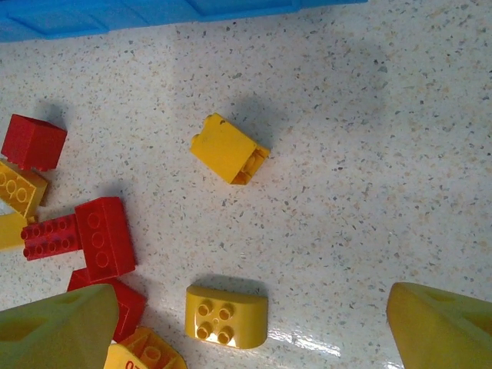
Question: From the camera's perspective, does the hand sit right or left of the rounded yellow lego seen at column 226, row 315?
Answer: right

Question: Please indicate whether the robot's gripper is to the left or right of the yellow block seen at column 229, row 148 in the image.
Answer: right

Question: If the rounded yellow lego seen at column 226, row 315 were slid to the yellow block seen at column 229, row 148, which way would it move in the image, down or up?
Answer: up

